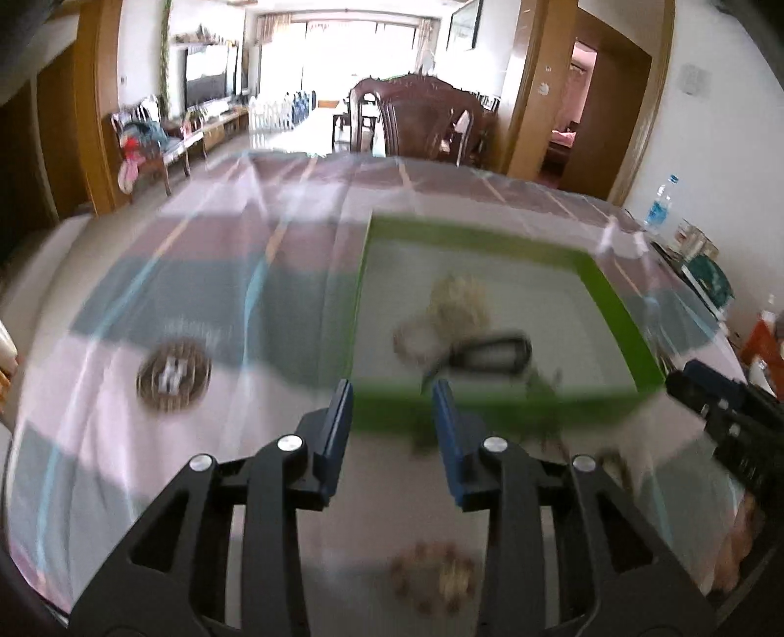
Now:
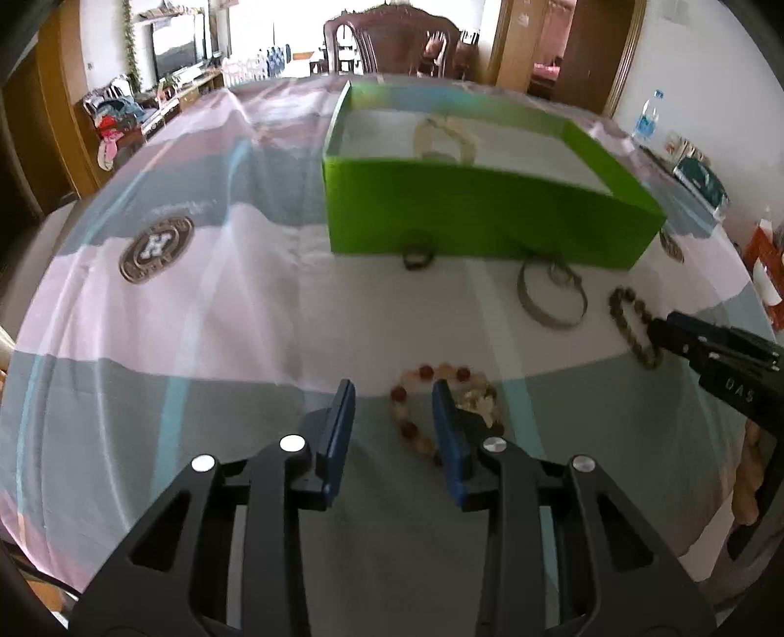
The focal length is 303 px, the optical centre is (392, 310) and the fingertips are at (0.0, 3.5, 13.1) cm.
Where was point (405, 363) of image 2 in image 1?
[404, 542]
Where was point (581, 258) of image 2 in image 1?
[576, 419]
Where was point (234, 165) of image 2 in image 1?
[250, 292]
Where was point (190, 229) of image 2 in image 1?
[207, 371]
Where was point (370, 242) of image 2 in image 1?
[379, 422]
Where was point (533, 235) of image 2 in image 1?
[533, 410]
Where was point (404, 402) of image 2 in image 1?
[401, 572]
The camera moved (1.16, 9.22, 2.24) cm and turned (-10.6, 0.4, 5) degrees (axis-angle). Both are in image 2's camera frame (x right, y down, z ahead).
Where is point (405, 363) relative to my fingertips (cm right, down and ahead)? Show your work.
In image 1: (404, 542)
Lens distortion: too large to triangulate
Depth ~ 16.1 cm
Right of the camera = (x - centre x) * depth / focal length = (405 - 392) * 16.1 / 303 = 0.7 cm
Down from the camera = (y - centre y) * depth / focal length = (363 - 310) * 16.1 / 303 = 2.8 cm
Offset = (right, down, depth) - fingertips = (0.7, 2.8, 16.1) - (0.0, 3.5, 13.1) = (0.7, -0.7, 3.0) cm
Between the fingers? no
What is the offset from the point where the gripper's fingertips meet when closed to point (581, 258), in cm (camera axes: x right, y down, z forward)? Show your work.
In image 1: (576, 419)
Lens distortion: too large to triangulate
Depth ~ 21.3 cm
Right of the camera ~ 15.7 cm
Down from the camera ~ -4.3 cm
Offset = (right, down, depth) - fingertips = (15.7, -4.3, 21.3) - (0.0, 3.5, 13.1) = (15.7, -7.8, 8.2) cm
Between the fingers? no
